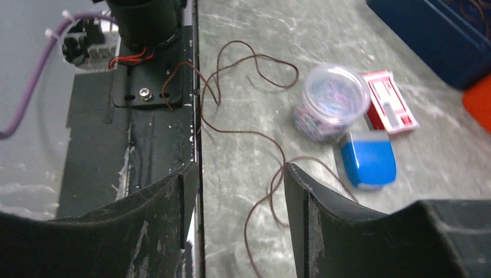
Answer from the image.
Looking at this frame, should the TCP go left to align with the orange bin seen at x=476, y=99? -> no
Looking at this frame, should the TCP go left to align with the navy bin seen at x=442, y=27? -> no
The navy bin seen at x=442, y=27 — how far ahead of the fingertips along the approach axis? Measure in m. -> 0.189 meters
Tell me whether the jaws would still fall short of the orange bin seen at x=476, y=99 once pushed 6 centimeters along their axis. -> yes
